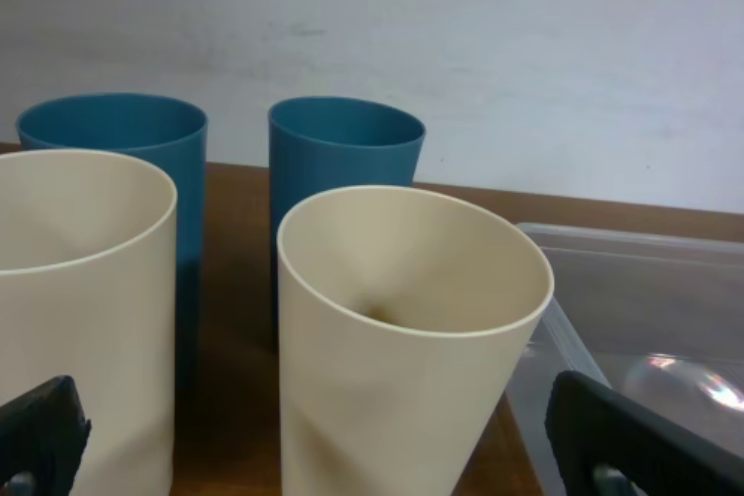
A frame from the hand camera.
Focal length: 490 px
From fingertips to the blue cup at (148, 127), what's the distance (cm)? 23.5 cm
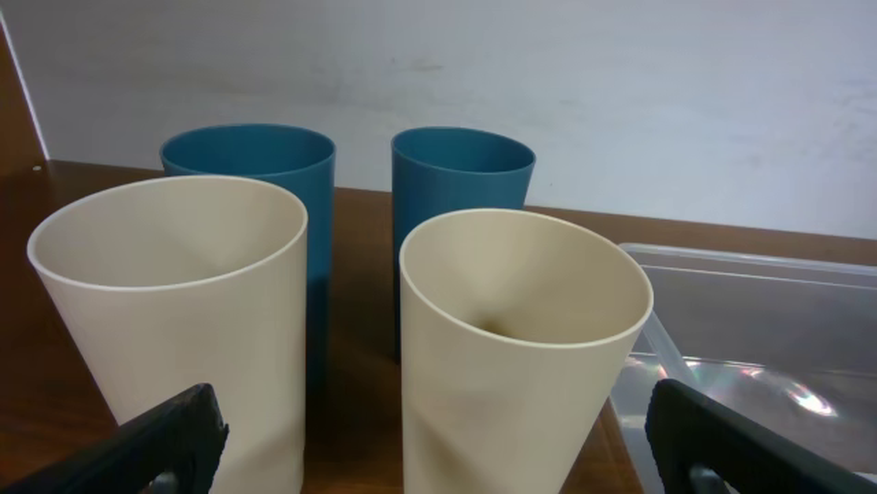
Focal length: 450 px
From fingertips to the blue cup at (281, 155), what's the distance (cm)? 23.5 cm
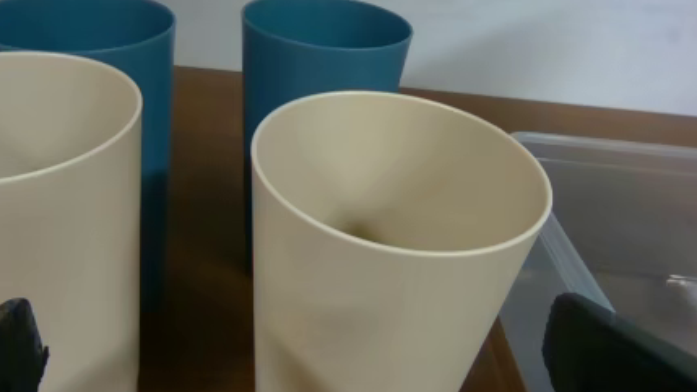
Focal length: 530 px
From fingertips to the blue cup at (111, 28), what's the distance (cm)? 23.5 cm
